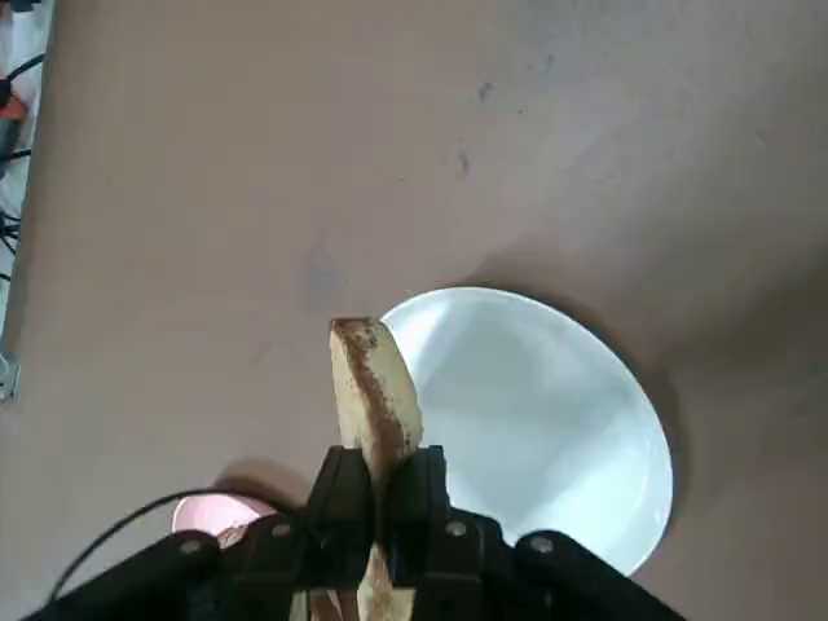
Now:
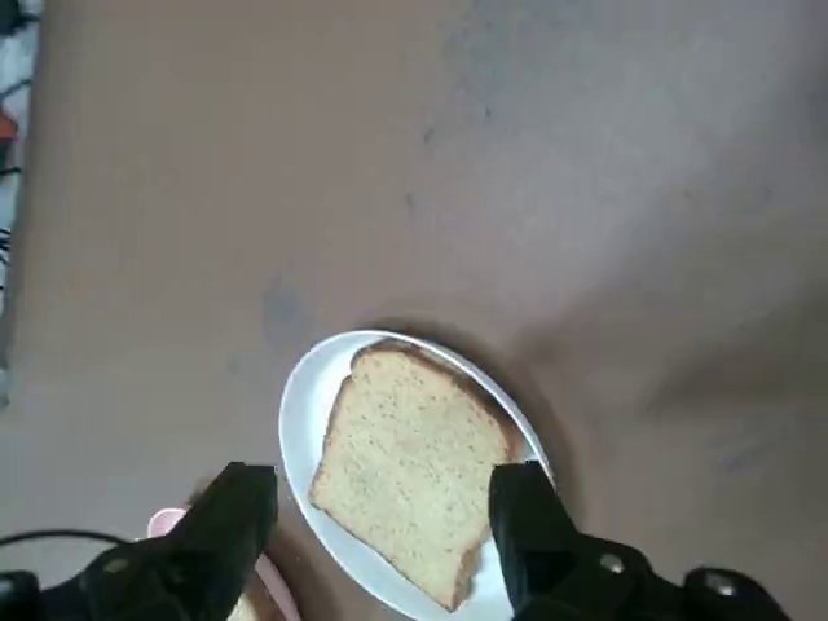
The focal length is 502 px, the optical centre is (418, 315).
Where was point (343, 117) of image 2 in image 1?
[392, 77]
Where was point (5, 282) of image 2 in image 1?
[11, 272]
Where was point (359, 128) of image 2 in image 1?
[409, 88]
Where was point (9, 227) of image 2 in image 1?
[19, 214]
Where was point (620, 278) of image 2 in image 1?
[685, 225]
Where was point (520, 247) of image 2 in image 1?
[581, 200]
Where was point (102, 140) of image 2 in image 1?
[124, 116]
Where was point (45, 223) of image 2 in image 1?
[58, 206]
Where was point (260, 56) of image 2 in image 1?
[302, 19]
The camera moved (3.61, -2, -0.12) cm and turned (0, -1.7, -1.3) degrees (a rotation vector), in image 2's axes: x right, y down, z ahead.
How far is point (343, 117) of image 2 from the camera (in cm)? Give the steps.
Same point in image 1: (392, 77)
Lens distortion: small
Without the rotation = (392, 77) rotated by (0, 1.7, 1.3) degrees = (412, 77)
Parallax in x = 412 - 343 = 69 px
Pixels from centre = 412 - 418 = -6 px
Depth = (focal length * move right - pixels from centre * move ahead) / parallax = (502 * 3.61 - (-6) * (-0.12)) / 69 = (1812.22 - 0.72) / 69 = 1811.5 / 69 = 26.3 cm
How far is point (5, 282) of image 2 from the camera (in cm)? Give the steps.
Same point in image 1: (11, 272)
Lens distortion: small
Without the rotation = (11, 272) rotated by (0, 1.7, 1.3) degrees = (36, 264)
Parallax in x = 36 - 5 = 31 px
Pixels from centre = 36 - 418 = -382 px
Depth = (focal length * move right - pixels from centre * move ahead) / parallax = (502 * 3.61 - (-382) * (-0.12)) / 31 = (1812.22 - 45.84) / 31 = 1766.38 / 31 = 57.0 cm
